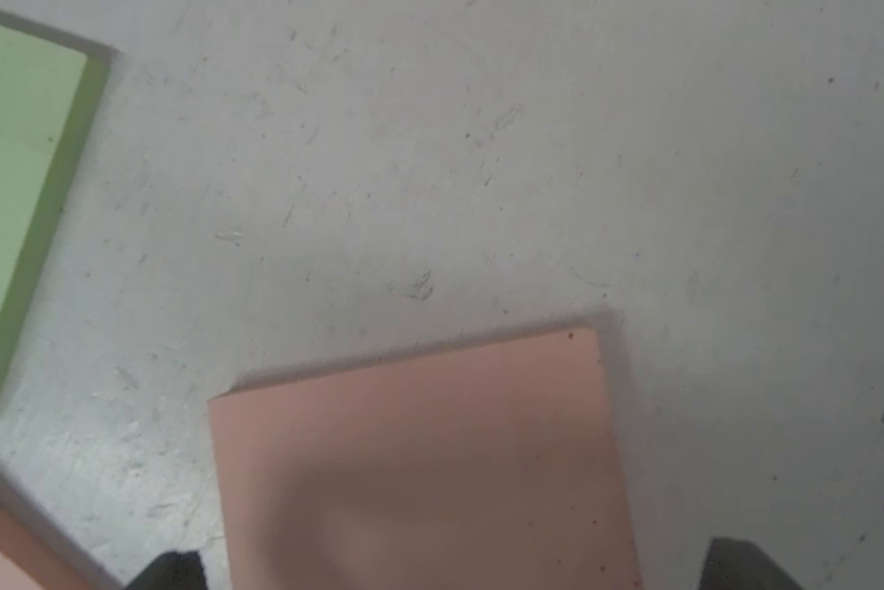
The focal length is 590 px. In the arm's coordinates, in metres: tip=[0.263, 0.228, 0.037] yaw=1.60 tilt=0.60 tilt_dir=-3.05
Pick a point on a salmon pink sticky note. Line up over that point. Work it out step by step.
Salmon pink sticky note: pixel (425, 454)
Spot straight below the gripper: (424, 521)
Offset right in the image: about 0.000 m
Offset up in the image: about 0.012 m
Image right, in the arm's axes = (cos(yaw), sin(yaw)) = (cos(1.60), sin(1.60)) = (-0.029, 1.000)
Image up, in the arm's axes = (-sin(yaw), cos(yaw)) = (-1.000, -0.029)
Move = offset right * image right + offset up * image up = 0.000 * (-0.029, 1.000) + 0.012 * (-1.000, -0.029) = (-0.012, 0.000) m
New position = tip + move = (0.263, 0.228) + (-0.012, 0.000) = (0.251, 0.228) m
Length of the move = sqrt((-0.012)^2 + 0.000^2) = 0.012 m
Lined up before the move (within 0.02 m)? 0.012 < 0.02, so yes
